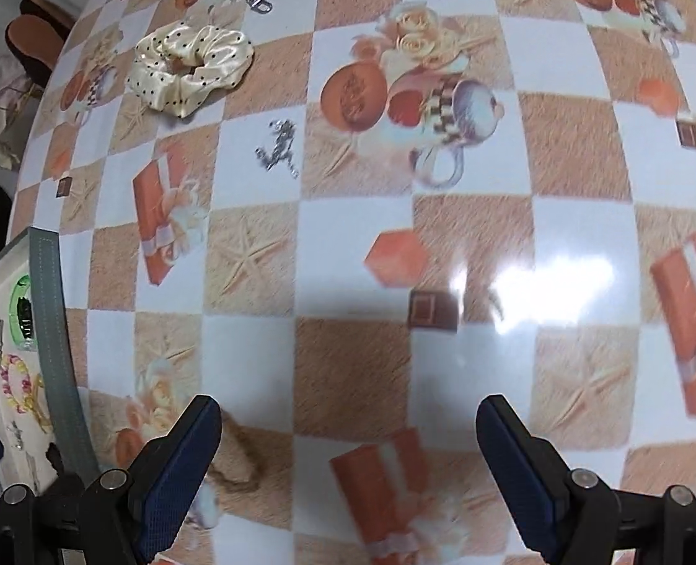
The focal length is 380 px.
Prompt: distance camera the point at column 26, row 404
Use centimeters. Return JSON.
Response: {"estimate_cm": 27.5}

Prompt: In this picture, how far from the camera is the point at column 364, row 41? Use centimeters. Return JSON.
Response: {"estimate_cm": 21.8}

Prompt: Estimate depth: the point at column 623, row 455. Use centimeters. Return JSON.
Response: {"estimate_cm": 15.2}

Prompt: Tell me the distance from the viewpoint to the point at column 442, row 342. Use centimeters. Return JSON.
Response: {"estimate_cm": 18.8}

